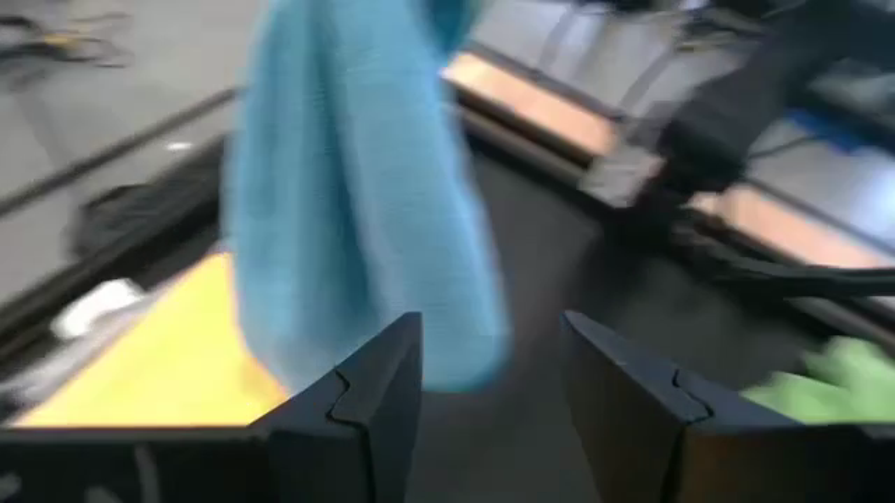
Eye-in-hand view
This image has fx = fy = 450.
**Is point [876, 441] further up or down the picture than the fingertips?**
down

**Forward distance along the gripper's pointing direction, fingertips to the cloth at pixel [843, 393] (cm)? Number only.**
18.7

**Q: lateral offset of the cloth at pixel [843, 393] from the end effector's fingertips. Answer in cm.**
right 28.6

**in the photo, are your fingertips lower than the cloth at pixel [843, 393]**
no

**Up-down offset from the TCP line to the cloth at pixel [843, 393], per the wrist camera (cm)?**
down 15.8

